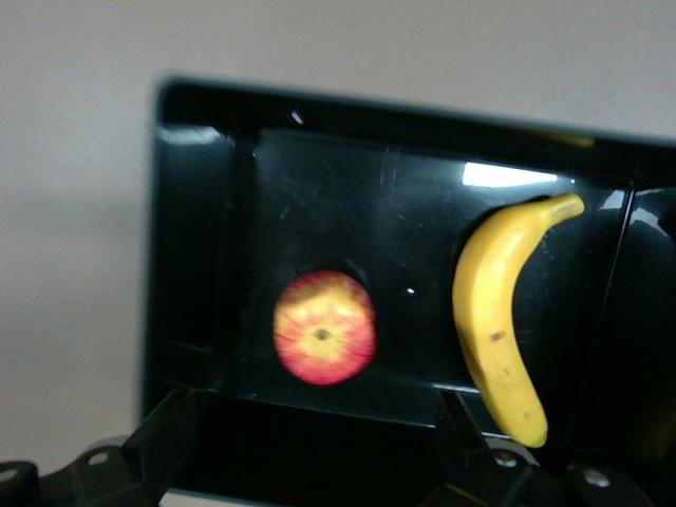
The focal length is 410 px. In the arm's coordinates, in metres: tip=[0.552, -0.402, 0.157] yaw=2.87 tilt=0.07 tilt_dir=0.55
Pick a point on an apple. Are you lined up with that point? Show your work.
Apple: pixel (324, 316)
Spot straight below the gripper: (332, 336)
Gap right in the image ≈ -0.004 m
Gap up in the image ≈ 0.013 m
Image right, in the arm's axes = (cos(yaw), sin(yaw)) = (cos(2.87), sin(2.87)) = (-0.963, 0.268)
Image up, in the arm's axes = (-sin(yaw), cos(yaw)) = (-0.268, -0.963)
Move = gap right * image right + gap up * image up = -0.004 * (-0.963, 0.268) + 0.013 * (-0.268, -0.963) = (0.000, -0.014) m
Goal = tip + move = (0.552, -0.402) + (0.000, -0.014) = (0.552, -0.416) m
Distance to move = sqrt(0.000^2 + (-0.014)^2) = 0.014 m
Lined up (within 0.02 m)? 0.014 < 0.02, so yes
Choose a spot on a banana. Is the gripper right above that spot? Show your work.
Banana: pixel (496, 252)
Spot straight below the gripper: (332, 336)
Gap right in the image ≈ 0.110 m
Gap up in the image ≈ 0.047 m
Image right, in the arm's axes = (cos(yaw), sin(yaw)) = (cos(2.87), sin(2.87)) = (-0.963, 0.268)
Image up, in the arm's axes = (-sin(yaw), cos(yaw)) = (-0.268, -0.963)
Move = gap right * image right + gap up * image up = 0.110 * (-0.963, 0.268) + 0.047 * (-0.268, -0.963) = (-0.119, -0.016) m
Goal = tip + move = (0.552, -0.402) + (-0.119, -0.016) = (0.433, -0.418) m
Distance to move = sqrt((-0.119)^2 + (-0.016)^2) = 0.120 m
Lined up (within 0.02 m)? 0.120 >= 0.02, so no
